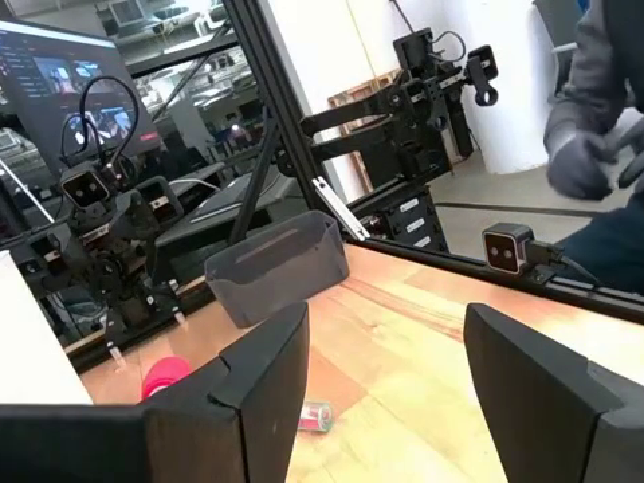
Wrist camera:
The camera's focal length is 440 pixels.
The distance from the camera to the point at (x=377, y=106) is 80.2 cm.
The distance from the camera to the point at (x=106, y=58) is 111.9 cm.
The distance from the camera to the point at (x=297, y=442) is 35.3 cm.
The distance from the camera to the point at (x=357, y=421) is 34.9 cm.
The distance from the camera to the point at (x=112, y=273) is 65.9 cm.
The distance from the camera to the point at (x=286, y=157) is 79.9 cm.
